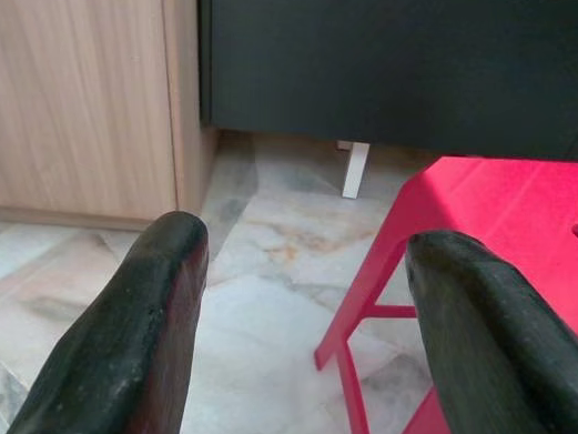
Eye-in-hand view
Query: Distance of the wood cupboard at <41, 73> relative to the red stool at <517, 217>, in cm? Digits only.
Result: 69.1
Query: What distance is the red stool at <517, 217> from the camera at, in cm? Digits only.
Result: 43.6
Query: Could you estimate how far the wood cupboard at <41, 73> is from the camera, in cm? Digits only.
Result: 68.9
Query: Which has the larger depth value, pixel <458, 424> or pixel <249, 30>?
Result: pixel <249, 30>
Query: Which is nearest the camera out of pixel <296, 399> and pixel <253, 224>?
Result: pixel <296, 399>
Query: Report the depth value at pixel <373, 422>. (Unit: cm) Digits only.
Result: 72.5
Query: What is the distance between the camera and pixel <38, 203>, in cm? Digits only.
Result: 86.1
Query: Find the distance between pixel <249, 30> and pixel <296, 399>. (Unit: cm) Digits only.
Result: 64.1
